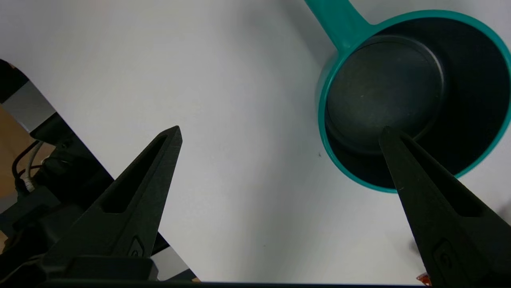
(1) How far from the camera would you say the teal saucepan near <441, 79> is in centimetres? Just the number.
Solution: 20.3
